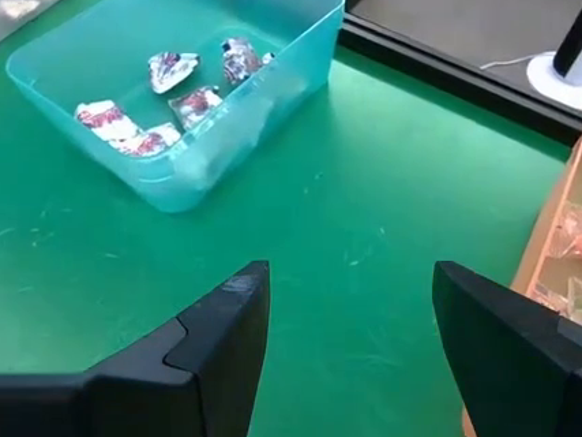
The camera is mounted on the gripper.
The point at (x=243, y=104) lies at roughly 255 millimetres from the camera.
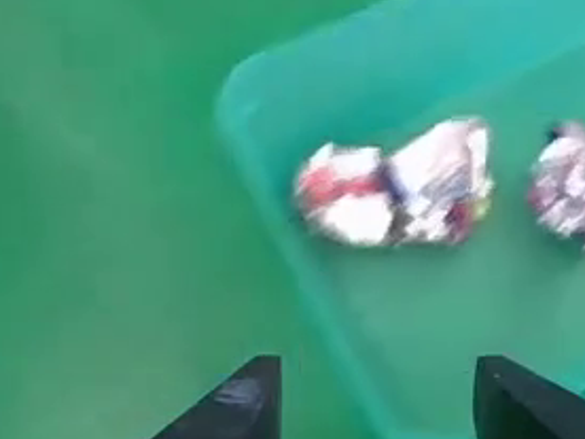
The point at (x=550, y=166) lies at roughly 242 millimetres from the camera.
